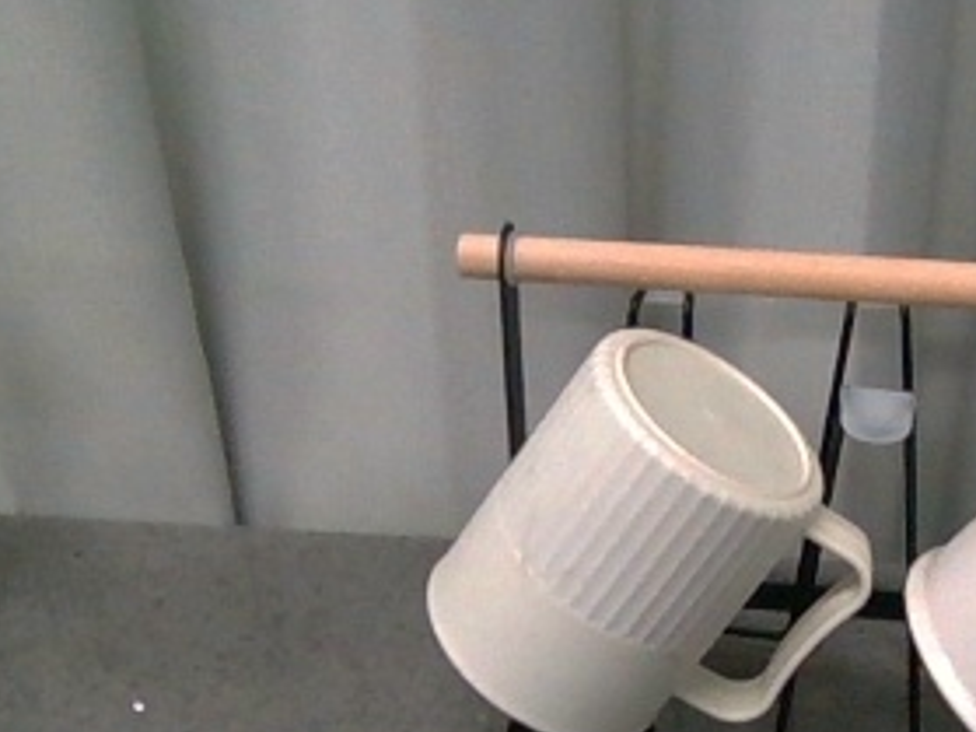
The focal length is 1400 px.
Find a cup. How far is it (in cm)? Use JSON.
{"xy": [666, 481], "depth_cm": 35.5}
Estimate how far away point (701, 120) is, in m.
0.514
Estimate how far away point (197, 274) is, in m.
0.556
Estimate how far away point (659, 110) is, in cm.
52.0
